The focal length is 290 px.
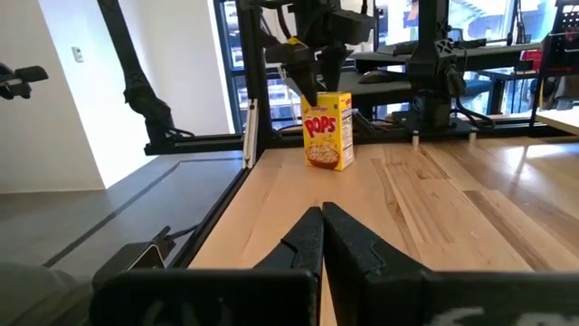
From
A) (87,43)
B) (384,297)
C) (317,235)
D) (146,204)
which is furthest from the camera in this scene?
(87,43)

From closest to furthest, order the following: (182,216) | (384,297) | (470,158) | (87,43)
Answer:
(384,297) < (470,158) < (182,216) < (87,43)

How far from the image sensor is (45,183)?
2650 mm

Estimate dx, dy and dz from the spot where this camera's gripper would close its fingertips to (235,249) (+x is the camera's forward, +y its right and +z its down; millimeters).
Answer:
(205, -73, 74)

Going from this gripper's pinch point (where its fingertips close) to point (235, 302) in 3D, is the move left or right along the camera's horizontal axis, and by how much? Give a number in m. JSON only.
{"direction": "left", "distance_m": 0.018}

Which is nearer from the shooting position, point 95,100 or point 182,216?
point 182,216

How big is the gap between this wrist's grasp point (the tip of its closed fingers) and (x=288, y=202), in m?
0.297

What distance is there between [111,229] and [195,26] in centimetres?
231.9

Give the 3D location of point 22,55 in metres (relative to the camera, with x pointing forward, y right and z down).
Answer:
(2.258, -2.118, -0.837)

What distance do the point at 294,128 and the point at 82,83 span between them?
257.4 centimetres

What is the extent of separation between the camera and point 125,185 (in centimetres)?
275.2

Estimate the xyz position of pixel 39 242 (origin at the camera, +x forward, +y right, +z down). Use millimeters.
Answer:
(1923, -1693, 523)

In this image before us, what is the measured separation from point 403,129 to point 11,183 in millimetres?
3484

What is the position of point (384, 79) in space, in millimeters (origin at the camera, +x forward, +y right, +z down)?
(961, 299, -277)

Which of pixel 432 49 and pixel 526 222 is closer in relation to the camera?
pixel 526 222

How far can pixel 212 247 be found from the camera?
1.055 ft

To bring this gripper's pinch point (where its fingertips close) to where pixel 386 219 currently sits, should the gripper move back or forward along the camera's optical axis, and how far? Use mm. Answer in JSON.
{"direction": "forward", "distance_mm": 234}

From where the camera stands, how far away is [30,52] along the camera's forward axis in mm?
2251

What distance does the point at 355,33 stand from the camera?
1.304 ft

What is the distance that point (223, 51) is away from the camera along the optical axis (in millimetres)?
3426

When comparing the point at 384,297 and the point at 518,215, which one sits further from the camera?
the point at 518,215

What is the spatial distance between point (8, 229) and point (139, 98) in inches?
94.14

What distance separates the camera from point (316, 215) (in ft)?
0.295

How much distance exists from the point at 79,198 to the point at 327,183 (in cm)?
286.5

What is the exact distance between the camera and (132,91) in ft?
2.020

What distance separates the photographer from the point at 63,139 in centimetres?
249.7

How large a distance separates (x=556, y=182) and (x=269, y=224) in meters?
0.385
